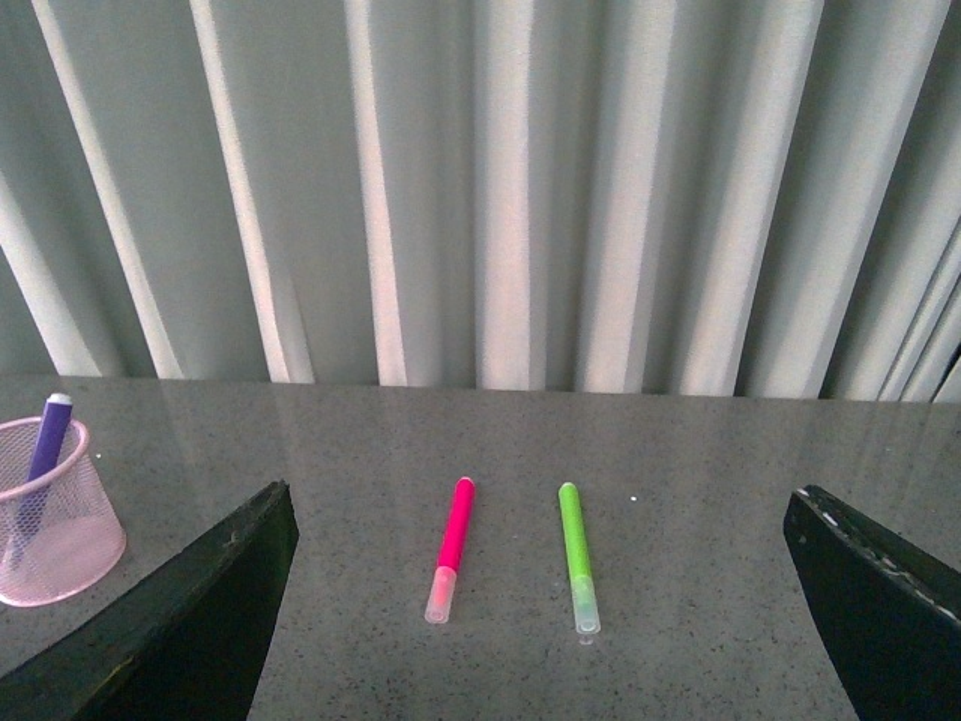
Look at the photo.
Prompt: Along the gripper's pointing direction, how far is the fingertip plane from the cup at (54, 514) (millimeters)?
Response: 206 mm in the pointing direction.

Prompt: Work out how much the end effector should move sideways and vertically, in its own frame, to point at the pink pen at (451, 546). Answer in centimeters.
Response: You'd move 3.1 cm left and 26.1 cm down.

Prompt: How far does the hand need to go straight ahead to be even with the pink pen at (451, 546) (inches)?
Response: Approximately 9.3 in.

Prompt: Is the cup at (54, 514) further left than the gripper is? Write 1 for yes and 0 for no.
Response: 1

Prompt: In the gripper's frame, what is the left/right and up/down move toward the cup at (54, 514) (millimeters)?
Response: You'd move 284 mm left and 203 mm down.

